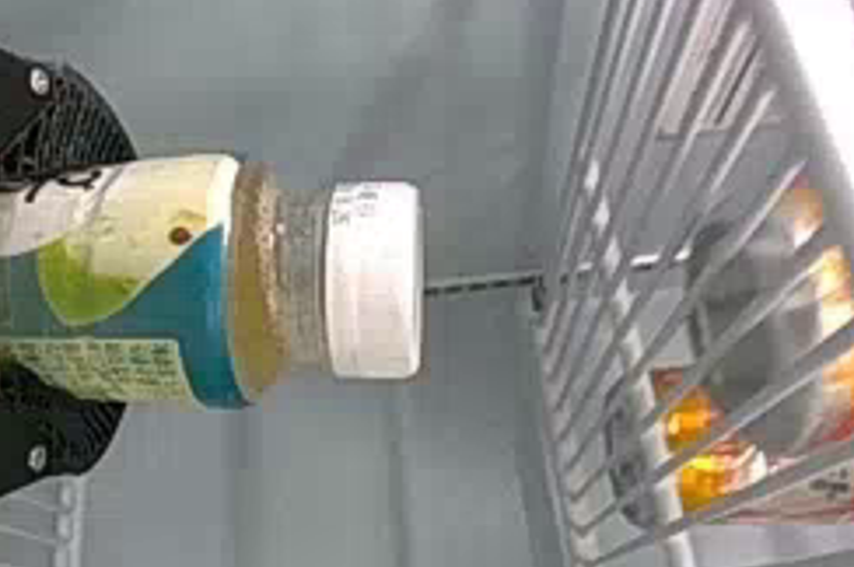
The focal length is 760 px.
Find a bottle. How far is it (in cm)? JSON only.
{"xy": [162, 281], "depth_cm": 14.2}
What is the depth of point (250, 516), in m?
0.445
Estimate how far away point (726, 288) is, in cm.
18.7
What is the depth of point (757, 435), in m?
0.181
